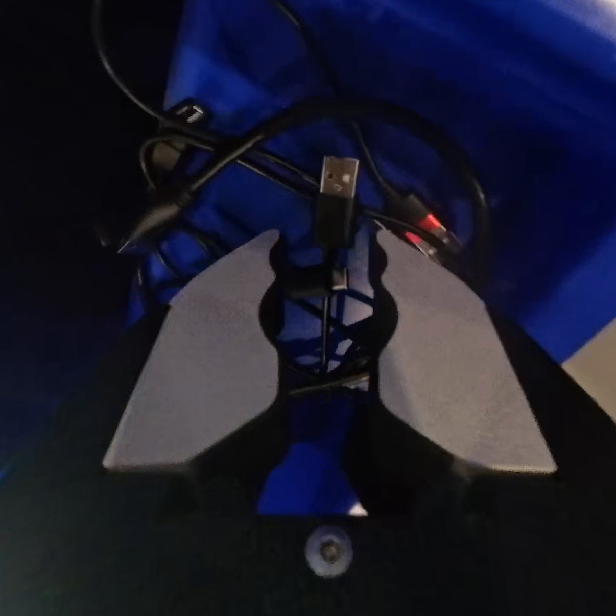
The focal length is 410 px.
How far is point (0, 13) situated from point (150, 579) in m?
0.10

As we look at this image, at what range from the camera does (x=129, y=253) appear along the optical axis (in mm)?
183

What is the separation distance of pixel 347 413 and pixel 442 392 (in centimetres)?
12.8

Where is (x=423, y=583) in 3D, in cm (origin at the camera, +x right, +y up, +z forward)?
(1.3, -3.1, 5.0)

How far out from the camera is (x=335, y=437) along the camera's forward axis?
20.8 cm

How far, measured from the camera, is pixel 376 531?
0.06m

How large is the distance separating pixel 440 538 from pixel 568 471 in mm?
25

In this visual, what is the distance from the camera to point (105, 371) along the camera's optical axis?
0.266 ft

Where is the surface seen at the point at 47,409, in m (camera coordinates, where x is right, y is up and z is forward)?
(-0.109, -0.041, 0.185)

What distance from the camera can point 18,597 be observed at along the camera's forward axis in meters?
0.05

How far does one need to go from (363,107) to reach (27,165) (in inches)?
3.61

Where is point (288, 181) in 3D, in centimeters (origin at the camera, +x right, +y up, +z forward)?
(-0.7, 4.6, 14.3)

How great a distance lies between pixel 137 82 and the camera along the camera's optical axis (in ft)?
0.42

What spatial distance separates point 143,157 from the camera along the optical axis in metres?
0.15

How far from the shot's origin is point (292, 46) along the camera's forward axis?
0.413 ft

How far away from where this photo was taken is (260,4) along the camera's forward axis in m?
0.12
